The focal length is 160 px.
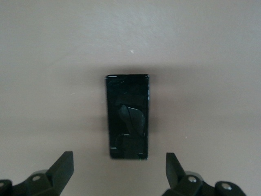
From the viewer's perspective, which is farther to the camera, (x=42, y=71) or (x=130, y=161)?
(x=130, y=161)

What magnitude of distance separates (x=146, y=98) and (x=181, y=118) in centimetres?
7.7

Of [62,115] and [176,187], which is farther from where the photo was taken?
[62,115]

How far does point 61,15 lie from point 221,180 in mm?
414

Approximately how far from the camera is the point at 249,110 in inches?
10.71

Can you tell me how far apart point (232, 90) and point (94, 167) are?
0.950 ft

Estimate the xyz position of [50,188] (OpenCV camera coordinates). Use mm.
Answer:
(-50, 55, 96)

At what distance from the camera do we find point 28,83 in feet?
0.875

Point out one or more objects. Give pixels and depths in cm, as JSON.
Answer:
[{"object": "phone", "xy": [127, 116], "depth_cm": 26.5}]

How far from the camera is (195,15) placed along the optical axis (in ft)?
0.765

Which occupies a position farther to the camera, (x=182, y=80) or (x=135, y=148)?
(x=135, y=148)

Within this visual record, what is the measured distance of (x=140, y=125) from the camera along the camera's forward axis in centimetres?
26.9

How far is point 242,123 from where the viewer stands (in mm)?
278

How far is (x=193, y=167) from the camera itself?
0.306 m

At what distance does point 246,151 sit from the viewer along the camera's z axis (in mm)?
293

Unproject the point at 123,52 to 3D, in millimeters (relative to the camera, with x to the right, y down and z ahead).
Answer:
(-13, -74, 250)

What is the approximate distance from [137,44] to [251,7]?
173 millimetres

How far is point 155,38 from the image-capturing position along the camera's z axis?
243 millimetres
